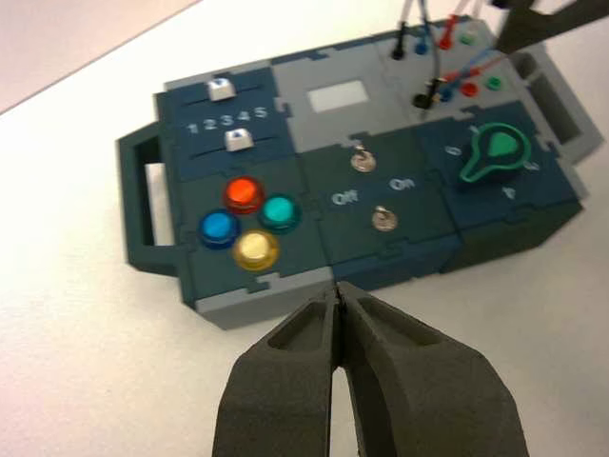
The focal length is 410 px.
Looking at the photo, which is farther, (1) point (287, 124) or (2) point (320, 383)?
(1) point (287, 124)

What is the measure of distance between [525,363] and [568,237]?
13.1 centimetres

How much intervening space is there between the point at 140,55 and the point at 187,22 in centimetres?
7.5

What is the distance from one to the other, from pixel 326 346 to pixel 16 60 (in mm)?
529

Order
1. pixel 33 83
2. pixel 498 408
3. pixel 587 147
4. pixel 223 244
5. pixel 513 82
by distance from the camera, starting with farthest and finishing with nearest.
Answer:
pixel 33 83 → pixel 513 82 → pixel 587 147 → pixel 223 244 → pixel 498 408

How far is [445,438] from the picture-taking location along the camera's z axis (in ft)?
0.225

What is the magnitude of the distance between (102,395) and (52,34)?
39.0 centimetres

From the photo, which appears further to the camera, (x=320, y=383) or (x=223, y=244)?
(x=223, y=244)

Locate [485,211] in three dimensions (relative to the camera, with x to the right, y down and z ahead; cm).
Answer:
(13.7, -1.3, 30.9)

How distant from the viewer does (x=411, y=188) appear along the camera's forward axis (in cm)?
32.1

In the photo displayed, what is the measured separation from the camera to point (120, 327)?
377mm

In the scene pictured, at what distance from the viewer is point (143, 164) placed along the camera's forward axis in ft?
1.171

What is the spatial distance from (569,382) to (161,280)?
0.371 m

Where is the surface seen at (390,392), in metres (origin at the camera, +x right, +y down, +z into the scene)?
(0.017, 0.032, 0.080)

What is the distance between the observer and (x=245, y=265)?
301mm

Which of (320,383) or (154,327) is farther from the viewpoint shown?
(154,327)

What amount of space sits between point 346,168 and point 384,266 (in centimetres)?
8.5

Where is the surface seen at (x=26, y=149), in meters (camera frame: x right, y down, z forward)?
(-0.310, -0.088, 0.460)

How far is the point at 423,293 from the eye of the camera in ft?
1.229

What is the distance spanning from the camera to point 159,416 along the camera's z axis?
13.63 inches

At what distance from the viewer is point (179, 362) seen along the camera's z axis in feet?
1.191

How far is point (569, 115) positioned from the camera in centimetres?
34.1

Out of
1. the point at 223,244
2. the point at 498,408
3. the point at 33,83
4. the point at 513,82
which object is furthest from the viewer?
the point at 33,83
